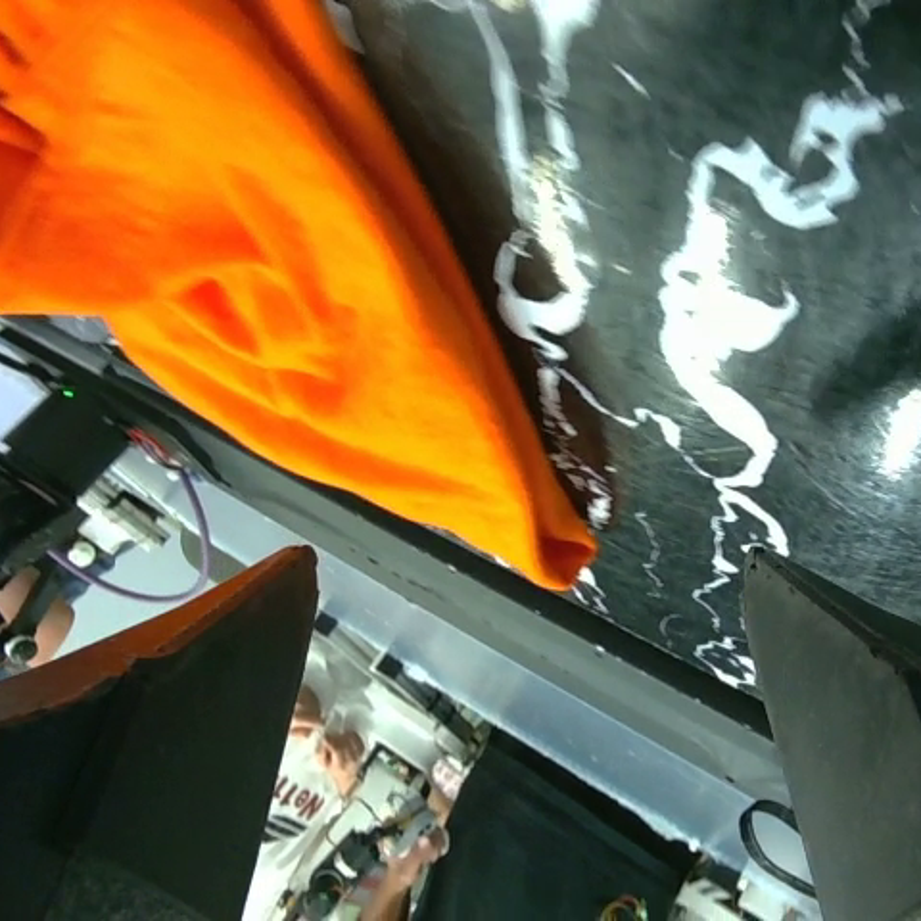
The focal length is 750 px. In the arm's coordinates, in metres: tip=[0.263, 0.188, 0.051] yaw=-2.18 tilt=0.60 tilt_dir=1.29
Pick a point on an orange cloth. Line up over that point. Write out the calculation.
Orange cloth: at (183, 171)
Where the gripper would land: (635, 404)
Gap right in the image: about -0.107 m
Gap up in the image: about 0.030 m
Image right, in the arm's axes = (cos(yaw), sin(yaw)) = (cos(-2.18), sin(-2.18)) = (-0.572, -0.820)
Image up, in the arm's axes = (-sin(yaw), cos(yaw)) = (0.820, -0.572)
Move = gap right * image right + gap up * image up = -0.107 * (-0.572, -0.820) + 0.030 * (0.820, -0.572) = (0.086, 0.071) m
Goal = tip + move = (0.263, 0.188) + (0.086, 0.071) = (0.349, 0.259) m
Distance to move = sqrt(0.086^2 + 0.071^2) = 0.112 m
Lined up already (within 0.02 m)? 0.112 >= 0.02, so no
